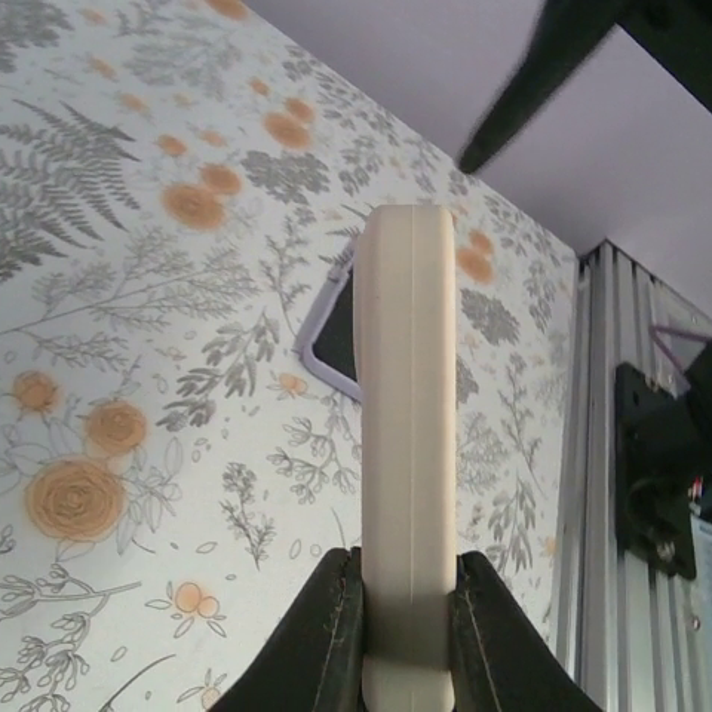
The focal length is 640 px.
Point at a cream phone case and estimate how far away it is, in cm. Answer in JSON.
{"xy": [404, 260], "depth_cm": 8.2}
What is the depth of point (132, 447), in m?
0.307
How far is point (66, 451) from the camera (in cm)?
28.8
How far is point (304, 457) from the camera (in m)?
0.357
